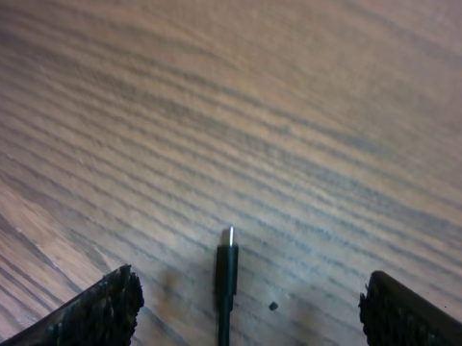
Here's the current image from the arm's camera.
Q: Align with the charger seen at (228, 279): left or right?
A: left
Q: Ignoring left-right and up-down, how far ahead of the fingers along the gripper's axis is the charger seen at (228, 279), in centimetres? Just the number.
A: 3.0
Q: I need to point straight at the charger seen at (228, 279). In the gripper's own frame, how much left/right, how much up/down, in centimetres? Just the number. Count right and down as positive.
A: (-1.2, 2.6)
